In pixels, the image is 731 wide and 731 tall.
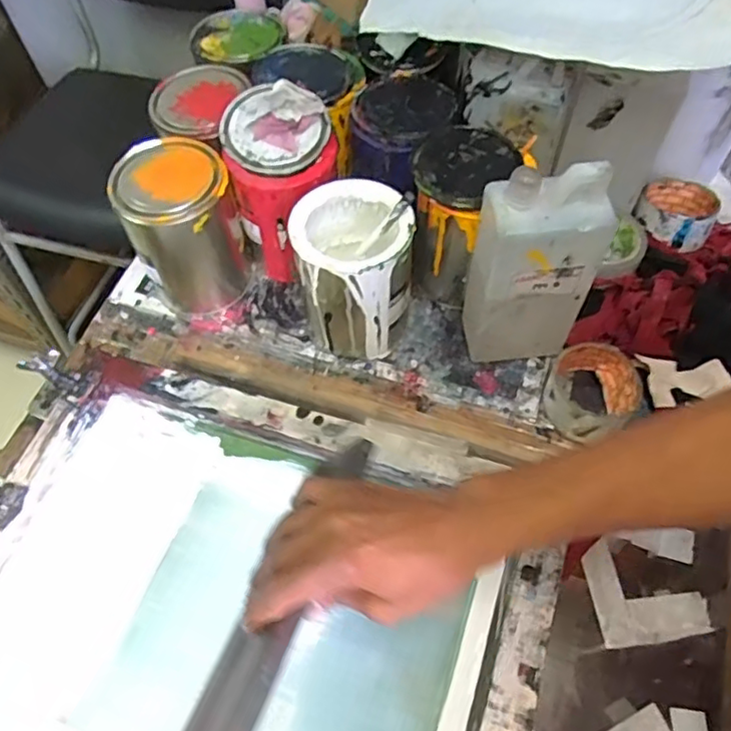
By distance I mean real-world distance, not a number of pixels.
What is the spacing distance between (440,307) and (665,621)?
1.158 ft

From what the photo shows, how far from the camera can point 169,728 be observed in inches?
17.96

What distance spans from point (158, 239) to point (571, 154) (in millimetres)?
435

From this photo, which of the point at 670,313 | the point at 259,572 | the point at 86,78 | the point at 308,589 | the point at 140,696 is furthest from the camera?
the point at 86,78

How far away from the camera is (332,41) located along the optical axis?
739 millimetres

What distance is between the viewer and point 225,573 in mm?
514

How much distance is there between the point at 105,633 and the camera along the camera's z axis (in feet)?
1.628

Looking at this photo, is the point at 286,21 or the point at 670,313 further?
the point at 286,21

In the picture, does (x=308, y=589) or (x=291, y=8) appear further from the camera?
(x=291, y=8)

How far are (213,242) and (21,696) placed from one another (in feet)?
1.375

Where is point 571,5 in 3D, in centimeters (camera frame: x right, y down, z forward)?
(18.7, -32.7, 55.9)

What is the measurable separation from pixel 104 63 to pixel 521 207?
899 mm

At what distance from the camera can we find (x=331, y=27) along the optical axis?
74.5cm

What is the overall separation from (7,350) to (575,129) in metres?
1.393

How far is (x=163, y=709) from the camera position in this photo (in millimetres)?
463

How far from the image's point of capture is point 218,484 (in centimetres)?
55.6

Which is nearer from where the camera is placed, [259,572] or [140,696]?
[259,572]

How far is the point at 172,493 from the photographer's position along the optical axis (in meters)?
0.556

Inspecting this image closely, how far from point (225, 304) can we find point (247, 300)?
0.024 meters

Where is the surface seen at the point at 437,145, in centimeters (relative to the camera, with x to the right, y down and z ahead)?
(6.6, -20.4, 57.2)

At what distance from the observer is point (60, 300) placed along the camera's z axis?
136.4 cm

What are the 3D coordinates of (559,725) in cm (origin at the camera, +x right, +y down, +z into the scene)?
(14.7, 27.4, 46.9)

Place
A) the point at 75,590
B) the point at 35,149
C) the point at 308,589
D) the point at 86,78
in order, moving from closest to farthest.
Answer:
the point at 308,589
the point at 75,590
the point at 35,149
the point at 86,78
